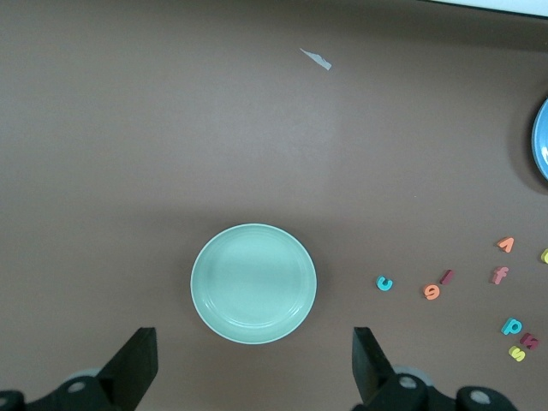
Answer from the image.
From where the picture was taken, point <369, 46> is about 50.8 centimeters away.
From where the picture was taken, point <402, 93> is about 51.9 centimeters away.
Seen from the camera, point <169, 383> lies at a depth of 56.1 centimeters.
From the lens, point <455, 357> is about 58.0 centimeters away.
